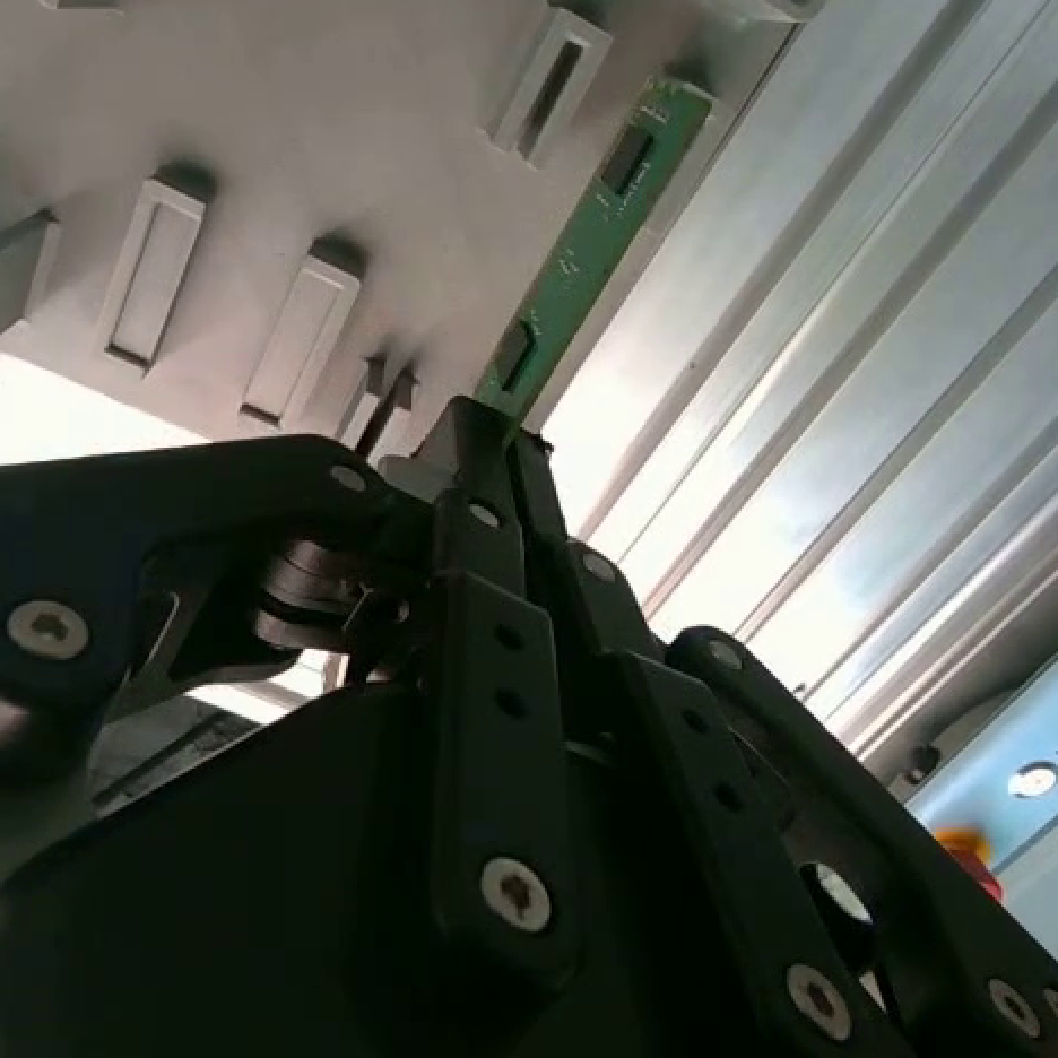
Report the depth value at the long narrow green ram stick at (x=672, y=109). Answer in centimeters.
Estimated at 15.8 centimeters.
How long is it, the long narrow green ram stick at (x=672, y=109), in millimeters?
I'd guess 66 millimeters.
